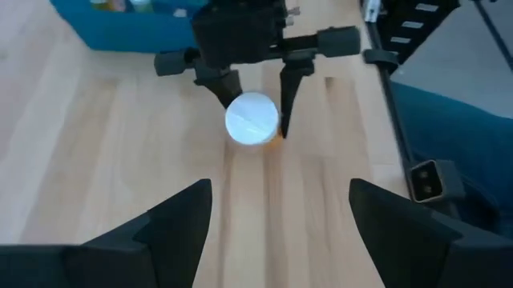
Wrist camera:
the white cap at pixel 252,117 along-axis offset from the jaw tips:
0.118 m
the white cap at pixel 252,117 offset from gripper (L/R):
Left by 0.016 m
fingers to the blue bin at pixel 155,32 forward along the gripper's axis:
0.259 m
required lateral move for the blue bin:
Left
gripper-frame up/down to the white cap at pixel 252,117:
Up by 0.004 m
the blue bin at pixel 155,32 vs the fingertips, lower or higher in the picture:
Higher
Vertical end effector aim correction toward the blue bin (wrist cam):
Up
